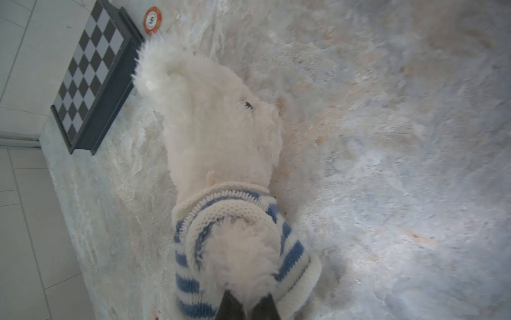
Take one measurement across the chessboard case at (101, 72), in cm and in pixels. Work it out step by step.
True size ≈ 26.4 cm
Endpoints: (68, 150), (127, 14)
Apparent size = √((127 - 68)² + (150 - 14)²) = 148 px
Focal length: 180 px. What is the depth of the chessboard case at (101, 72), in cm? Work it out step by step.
Distance from the camera = focal length × true size / apparent size = 180 × 26.4 / 148 = 32.1 cm
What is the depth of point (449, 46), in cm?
15.4
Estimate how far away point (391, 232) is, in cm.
17.4
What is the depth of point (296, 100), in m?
0.208
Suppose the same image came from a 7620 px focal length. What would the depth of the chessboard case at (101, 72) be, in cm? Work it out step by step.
Distance from the camera = focal length × true size / apparent size = 7620 × 26.4 / 148 = 1359.2 cm
